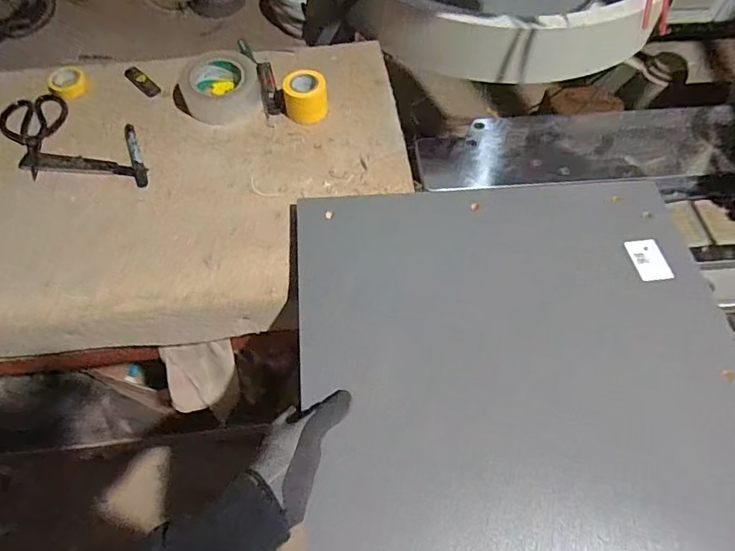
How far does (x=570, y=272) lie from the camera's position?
0.662 metres

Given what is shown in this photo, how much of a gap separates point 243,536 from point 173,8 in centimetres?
247.6

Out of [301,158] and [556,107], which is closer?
[301,158]

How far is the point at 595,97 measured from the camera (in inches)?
40.45

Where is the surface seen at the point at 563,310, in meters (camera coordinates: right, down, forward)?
(0.251, 0.045, 0.655)

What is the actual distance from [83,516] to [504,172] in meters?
1.406

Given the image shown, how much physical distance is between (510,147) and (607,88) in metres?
0.406

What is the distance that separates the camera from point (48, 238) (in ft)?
2.202

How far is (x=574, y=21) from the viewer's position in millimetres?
775

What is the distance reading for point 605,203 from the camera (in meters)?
0.686

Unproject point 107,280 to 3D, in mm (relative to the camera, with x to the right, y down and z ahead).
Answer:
(-337, 6, 646)

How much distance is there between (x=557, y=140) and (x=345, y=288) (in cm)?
39.5

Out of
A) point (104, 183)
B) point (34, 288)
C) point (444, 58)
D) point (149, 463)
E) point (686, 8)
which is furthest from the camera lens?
point (686, 8)

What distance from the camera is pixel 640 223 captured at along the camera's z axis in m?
0.665

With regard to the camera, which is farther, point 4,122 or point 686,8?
point 686,8

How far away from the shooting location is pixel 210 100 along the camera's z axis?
0.806m

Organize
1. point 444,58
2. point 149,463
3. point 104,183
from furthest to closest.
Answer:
point 149,463 > point 444,58 > point 104,183

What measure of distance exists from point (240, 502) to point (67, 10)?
2561 millimetres

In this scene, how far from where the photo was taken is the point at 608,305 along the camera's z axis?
637 mm

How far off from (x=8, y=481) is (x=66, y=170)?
3.390 feet

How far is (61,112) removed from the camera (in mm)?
781

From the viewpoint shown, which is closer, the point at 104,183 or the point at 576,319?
the point at 576,319

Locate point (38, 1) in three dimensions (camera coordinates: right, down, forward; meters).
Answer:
(-1.440, -1.201, 2.173)
